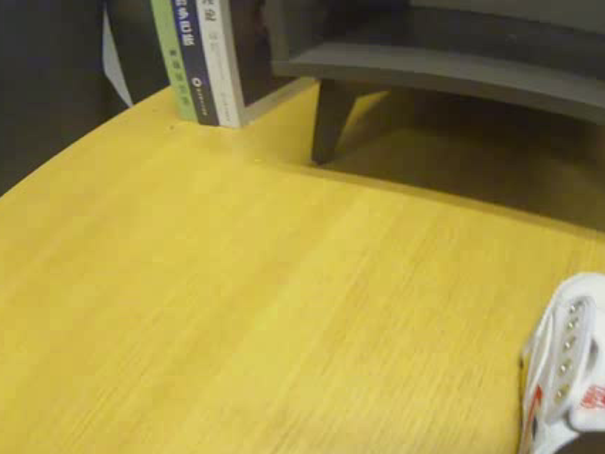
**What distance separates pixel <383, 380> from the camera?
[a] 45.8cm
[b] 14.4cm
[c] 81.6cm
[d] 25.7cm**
d

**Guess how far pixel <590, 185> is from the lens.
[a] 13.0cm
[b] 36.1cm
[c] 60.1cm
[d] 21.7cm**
b

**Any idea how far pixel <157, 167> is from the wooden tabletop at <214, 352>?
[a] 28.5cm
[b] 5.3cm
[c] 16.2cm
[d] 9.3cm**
a

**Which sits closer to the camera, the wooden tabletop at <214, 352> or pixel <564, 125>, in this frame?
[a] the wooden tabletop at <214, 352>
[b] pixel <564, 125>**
a

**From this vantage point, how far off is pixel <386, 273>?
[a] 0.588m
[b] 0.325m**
b

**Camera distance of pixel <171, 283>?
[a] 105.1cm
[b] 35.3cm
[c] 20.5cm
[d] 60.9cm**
b

